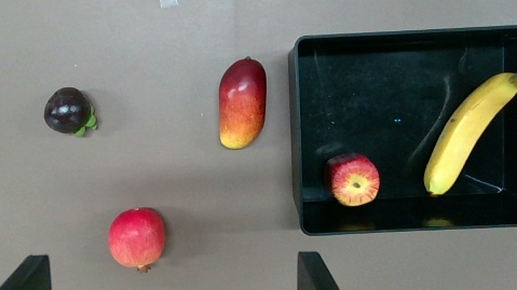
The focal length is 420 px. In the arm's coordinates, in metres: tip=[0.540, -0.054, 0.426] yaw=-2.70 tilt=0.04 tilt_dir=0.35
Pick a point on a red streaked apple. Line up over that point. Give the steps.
Red streaked apple: at (351, 179)
Going straight down, the gripper lands at: (207, 122)
Gap right in the picture ≈ 0.184 m
Gap up in the picture ≈ -0.068 m
Picture right, in the arm's axes = (cos(yaw), sin(yaw)) = (cos(-2.70), sin(-2.70)) = (-0.904, -0.427)
Picture up, in the arm's axes = (-sin(yaw), cos(yaw)) = (0.427, -0.904)
Move = gap right * picture right + gap up * picture up = 0.184 * (-0.904, -0.427) + (-0.068) * (0.427, -0.904) = (-0.195, -0.017) m
Goal = tip + move = (0.540, -0.054) + (-0.195, -0.017) = (0.345, -0.071) m
Length of the move = sqrt((-0.195)^2 + (-0.017)^2) = 0.196 m
Lined up already (within 0.02 m)? 0.196 >= 0.02, so no
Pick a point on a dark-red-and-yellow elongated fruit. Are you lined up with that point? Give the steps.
Dark-red-and-yellow elongated fruit: at (243, 104)
Going straight down, the gripper lands at: (207, 122)
Gap right in the picture ≈ 0.049 m
Gap up in the picture ≈ 0.030 m
Picture right, in the arm's axes = (cos(yaw), sin(yaw)) = (cos(-2.70), sin(-2.70)) = (-0.904, -0.427)
Picture up, in the arm's axes = (-sin(yaw), cos(yaw)) = (0.427, -0.904)
Move = gap right * picture right + gap up * picture up = 0.049 * (-0.904, -0.427) + 0.030 * (0.427, -0.904) = (-0.031, -0.048) m
Goal = tip + move = (0.540, -0.054) + (-0.031, -0.048) = (0.509, -0.102) m
Length of the move = sqrt((-0.031)^2 + (-0.048)^2) = 0.057 m
Lined up (within 0.02 m)? 0.057 >= 0.02, so no
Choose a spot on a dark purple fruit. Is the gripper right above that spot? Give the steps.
Dark purple fruit: at (68, 110)
Going straight down, the gripper lands at: (207, 122)
Gap right in the picture ≈ -0.180 m
Gap up in the picture ≈ 0.026 m
Picture right, in the arm's axes = (cos(yaw), sin(yaw)) = (cos(-2.70), sin(-2.70)) = (-0.904, -0.427)
Picture up, in the arm's axes = (-sin(yaw), cos(yaw)) = (0.427, -0.904)
Move = gap right * picture right + gap up * picture up = -0.180 * (-0.904, -0.427) + 0.026 * (0.427, -0.904) = (0.174, 0.053) m
Goal = tip + move = (0.540, -0.054) + (0.174, 0.053) = (0.714, -0.001) m
Length of the move = sqrt(0.174^2 + 0.053^2) = 0.182 m
Lined up (within 0.02 m)? 0.182 >= 0.02, so no
